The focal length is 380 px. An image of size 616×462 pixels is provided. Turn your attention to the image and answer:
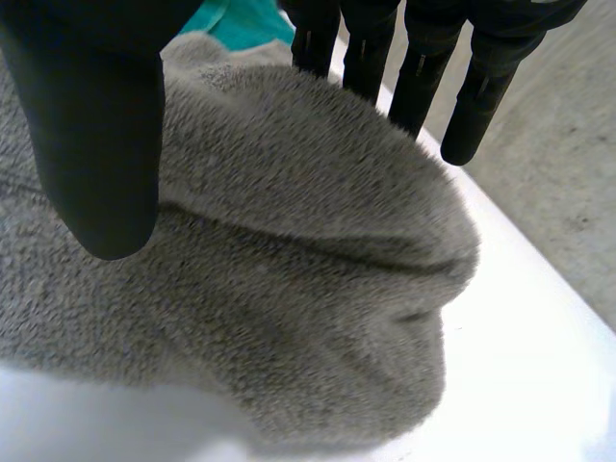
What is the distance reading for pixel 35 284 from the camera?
119 mm

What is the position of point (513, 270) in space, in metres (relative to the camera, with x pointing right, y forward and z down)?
(0.256, 0.462, 0.053)

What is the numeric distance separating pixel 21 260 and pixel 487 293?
0.369 metres

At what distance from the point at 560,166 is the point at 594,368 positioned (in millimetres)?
315

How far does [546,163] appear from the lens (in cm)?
59.0

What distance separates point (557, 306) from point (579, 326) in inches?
1.36

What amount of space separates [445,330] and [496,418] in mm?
63

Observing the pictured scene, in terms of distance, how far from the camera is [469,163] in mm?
671

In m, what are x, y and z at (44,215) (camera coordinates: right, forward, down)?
(-0.083, 0.119, -0.004)

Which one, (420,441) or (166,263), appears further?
(420,441)

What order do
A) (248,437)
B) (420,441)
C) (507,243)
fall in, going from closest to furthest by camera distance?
(248,437)
(420,441)
(507,243)

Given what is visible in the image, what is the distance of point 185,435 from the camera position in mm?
138

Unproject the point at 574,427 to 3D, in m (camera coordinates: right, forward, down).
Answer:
(0.207, 0.288, 0.154)

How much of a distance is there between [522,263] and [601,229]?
156 mm

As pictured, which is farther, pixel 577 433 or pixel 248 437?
pixel 577 433

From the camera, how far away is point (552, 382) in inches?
12.53

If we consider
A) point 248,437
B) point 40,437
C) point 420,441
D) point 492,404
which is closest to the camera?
point 40,437

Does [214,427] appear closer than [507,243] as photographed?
Yes

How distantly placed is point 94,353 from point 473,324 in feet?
0.916

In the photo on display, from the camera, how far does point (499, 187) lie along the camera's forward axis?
641mm

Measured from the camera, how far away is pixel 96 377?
0.130 m

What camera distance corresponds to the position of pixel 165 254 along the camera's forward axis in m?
0.131

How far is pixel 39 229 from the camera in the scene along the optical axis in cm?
11.9
